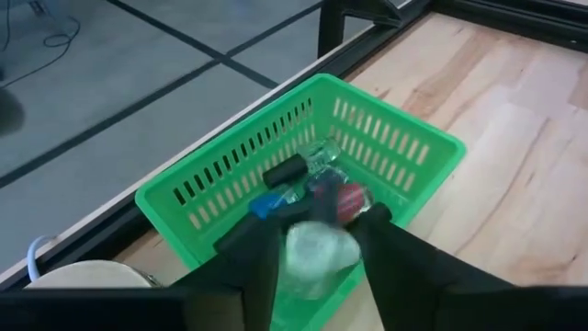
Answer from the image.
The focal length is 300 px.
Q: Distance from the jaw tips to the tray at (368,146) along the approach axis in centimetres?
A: 11.4
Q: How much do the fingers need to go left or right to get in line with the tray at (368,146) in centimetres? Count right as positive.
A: +4.3
